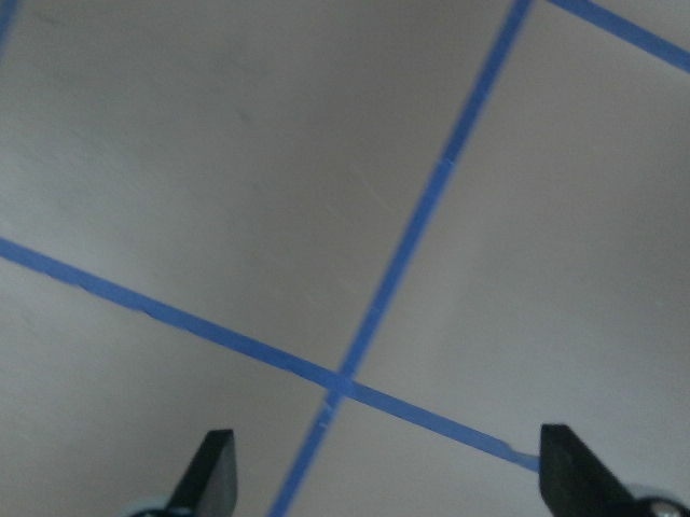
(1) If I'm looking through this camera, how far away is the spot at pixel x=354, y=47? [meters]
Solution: Roughly 0.263 m.
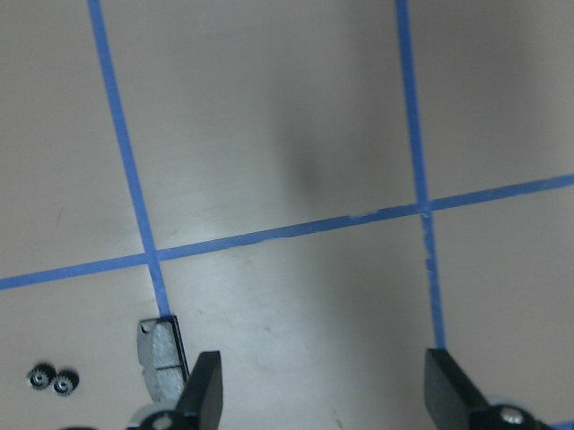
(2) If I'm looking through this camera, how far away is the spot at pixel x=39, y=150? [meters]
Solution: Roughly 0.358 m.
